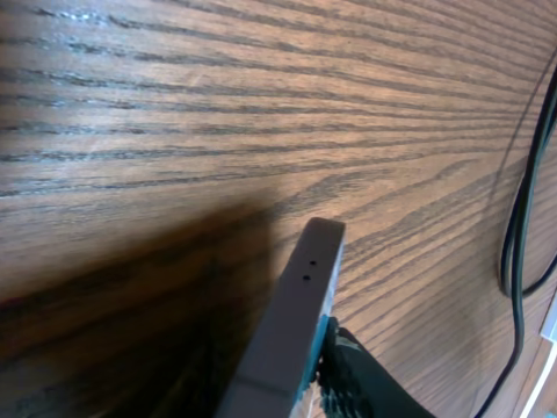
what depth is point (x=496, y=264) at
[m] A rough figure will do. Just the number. 0.23
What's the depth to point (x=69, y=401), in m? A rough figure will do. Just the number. 0.08
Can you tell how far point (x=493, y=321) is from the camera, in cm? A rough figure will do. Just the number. 27
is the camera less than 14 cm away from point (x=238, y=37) Yes
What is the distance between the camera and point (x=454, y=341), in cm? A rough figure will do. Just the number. 23
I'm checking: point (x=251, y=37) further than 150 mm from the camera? No
